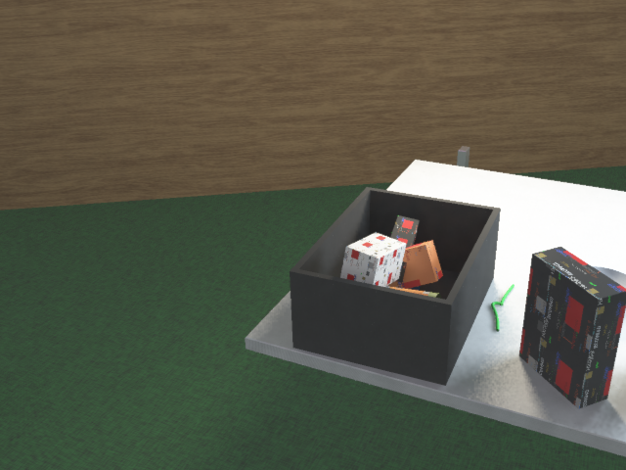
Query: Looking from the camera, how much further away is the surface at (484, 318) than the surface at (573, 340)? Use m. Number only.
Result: 0.3
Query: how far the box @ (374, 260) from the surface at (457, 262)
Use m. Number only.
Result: 0.4
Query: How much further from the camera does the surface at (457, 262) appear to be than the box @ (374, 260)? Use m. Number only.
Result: 0.3
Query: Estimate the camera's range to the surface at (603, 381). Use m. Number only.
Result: 1.3
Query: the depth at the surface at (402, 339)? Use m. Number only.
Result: 1.3
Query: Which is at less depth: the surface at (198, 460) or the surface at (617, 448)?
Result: surface at (617, 448)
